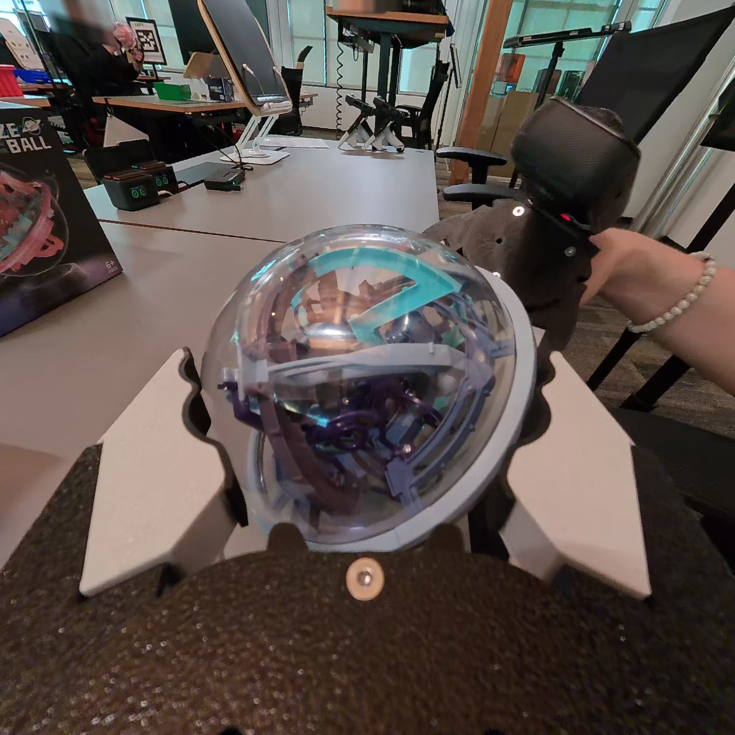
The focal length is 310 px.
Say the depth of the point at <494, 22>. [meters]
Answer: 2.547 meters.
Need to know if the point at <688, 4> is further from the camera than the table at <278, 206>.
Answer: Yes.
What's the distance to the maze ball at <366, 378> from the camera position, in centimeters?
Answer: 11.0 centimeters.
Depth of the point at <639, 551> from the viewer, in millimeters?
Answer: 58 millimeters.
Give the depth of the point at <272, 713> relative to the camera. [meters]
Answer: 0.038 meters.
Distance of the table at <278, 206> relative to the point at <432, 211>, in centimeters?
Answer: 33.8 centimeters.
